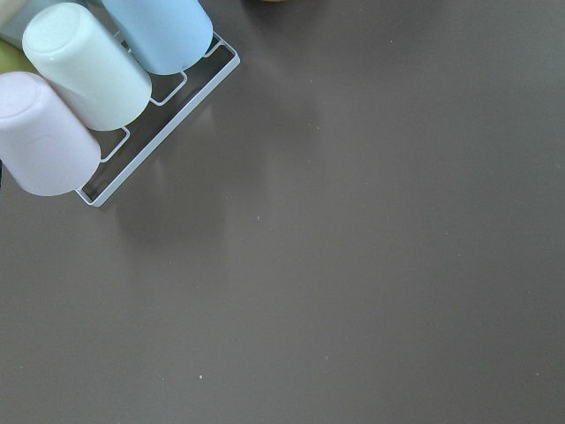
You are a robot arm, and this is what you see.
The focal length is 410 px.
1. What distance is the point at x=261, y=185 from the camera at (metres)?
The point at x=261, y=185 appears at a camera distance of 0.422 metres.
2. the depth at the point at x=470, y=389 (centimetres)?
From the lens, the point at x=470, y=389 is about 36.0 centimetres away.
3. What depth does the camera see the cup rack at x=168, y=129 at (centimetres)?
The estimated depth of the cup rack at x=168, y=129 from the camera is 44.5 centimetres.
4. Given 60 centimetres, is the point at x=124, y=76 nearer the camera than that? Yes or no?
Yes.
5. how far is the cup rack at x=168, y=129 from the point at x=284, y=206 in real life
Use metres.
The distance from the point at x=284, y=206 to the cup rack at x=168, y=129 is 0.154 metres.
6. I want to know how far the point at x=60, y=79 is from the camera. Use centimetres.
Measured from the camera, the point at x=60, y=79 is 30.9 centimetres away.
